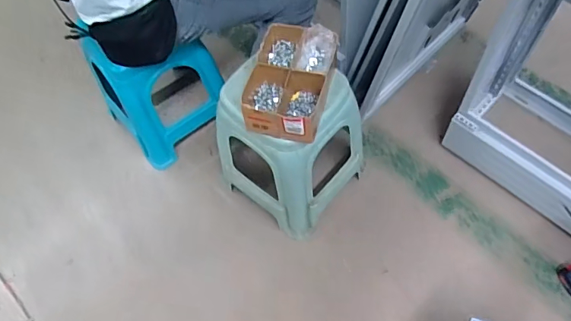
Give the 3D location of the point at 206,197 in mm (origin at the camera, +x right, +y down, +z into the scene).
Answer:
(-263, 126, 1556)

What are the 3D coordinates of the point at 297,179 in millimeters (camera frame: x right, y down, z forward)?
(35, 53, 1275)

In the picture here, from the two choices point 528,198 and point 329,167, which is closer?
point 528,198

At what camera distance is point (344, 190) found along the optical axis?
1557 mm

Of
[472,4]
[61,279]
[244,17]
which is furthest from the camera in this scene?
[472,4]

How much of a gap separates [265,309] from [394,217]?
1.677 feet

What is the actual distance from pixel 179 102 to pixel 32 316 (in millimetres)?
876

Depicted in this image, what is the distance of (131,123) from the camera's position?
1.540m

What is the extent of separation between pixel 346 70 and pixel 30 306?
1.249 m

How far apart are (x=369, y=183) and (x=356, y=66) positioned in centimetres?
39.5

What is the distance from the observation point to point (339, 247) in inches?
57.53

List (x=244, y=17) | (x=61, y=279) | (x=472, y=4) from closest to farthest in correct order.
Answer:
(x=244, y=17)
(x=61, y=279)
(x=472, y=4)

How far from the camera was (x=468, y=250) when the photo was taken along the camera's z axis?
1408mm

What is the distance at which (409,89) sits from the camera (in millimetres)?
1715

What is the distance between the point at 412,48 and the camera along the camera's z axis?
148.9cm

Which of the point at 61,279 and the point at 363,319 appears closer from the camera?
the point at 363,319

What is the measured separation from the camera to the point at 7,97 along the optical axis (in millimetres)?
1729

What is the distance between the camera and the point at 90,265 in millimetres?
1520

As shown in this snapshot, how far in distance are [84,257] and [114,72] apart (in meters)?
0.619

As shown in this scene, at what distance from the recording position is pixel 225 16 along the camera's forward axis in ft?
4.251

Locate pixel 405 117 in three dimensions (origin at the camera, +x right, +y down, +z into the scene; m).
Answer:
(0.442, -0.158, 1.669)

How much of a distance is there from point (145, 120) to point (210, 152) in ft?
0.831
